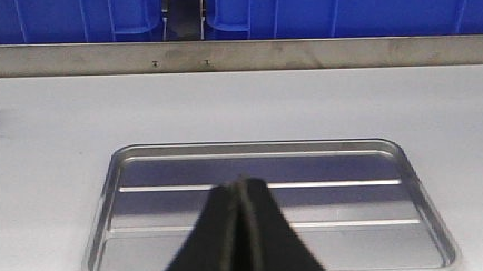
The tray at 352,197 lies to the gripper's right.
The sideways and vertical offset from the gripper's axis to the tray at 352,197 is 3.4 in right and 6.3 in down.
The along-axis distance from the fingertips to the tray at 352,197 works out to 10.0 in.
